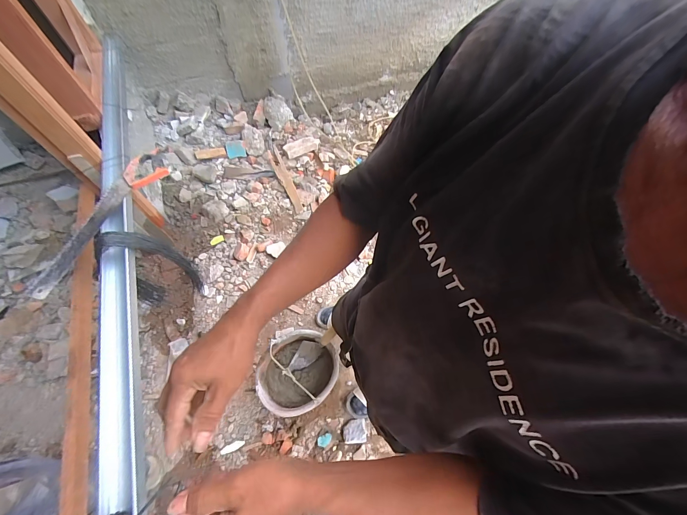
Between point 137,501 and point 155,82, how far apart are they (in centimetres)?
195.6

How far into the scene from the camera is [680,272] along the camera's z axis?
0.136m

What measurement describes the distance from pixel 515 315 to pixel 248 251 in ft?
4.324

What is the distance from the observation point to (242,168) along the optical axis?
1.637m

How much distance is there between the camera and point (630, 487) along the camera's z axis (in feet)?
0.525

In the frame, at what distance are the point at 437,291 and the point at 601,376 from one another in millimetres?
115

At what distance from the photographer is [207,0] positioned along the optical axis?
4.930ft

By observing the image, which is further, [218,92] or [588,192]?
[218,92]

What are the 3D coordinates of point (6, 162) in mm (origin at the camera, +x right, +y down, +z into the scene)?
(-1859, -524, 1618)

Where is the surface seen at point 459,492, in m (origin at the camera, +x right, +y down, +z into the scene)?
(0.105, 0.213, 0.266)

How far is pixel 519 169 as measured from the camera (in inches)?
7.18

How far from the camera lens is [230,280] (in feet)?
4.371

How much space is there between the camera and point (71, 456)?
2.186 ft

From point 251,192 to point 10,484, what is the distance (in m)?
1.267

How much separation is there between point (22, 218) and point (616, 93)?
2222 mm

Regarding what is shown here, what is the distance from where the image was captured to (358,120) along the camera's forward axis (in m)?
2.046

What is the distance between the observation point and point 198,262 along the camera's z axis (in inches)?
53.75

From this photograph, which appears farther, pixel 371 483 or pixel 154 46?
pixel 154 46

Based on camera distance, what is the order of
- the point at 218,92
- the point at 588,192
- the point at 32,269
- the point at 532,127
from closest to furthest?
1. the point at 588,192
2. the point at 532,127
3. the point at 32,269
4. the point at 218,92

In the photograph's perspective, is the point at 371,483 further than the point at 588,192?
Yes

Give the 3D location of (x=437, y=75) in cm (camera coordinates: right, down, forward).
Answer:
(7.1, -13.9, 22.3)

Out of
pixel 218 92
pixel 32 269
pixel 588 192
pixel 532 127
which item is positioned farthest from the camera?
pixel 218 92

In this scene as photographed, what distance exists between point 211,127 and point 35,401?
1.530m
